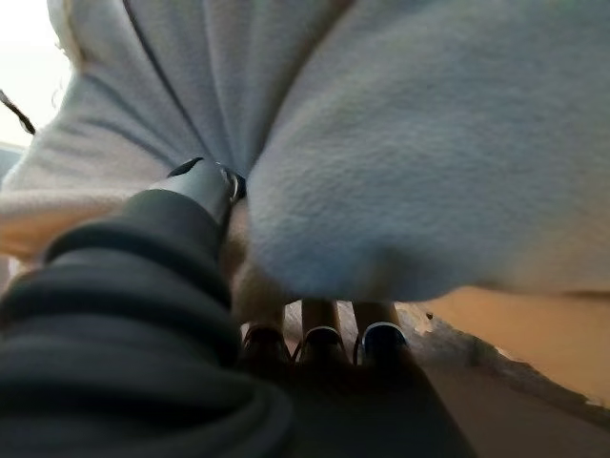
Input: I want to know how far the spot at (248, 304) is from the camera. Report lengths in m. Reply in plain English.
Output: It's about 0.076 m away.
Input: how far away is the cushion at (410, 142) from the spot at (225, 391)
Report lengths in m. Reply in plain English.
Output: Roughly 0.057 m.
Input: How far away does the cushion at (410, 142) sit from the point where this was shot, in m? Reply in plain English.
Output: I'd say 0.059 m.
Input: Tell me the distance from the camera to the spot at (225, 391). Report lengths in m. Reply in plain English.
Output: That's 0.049 m.
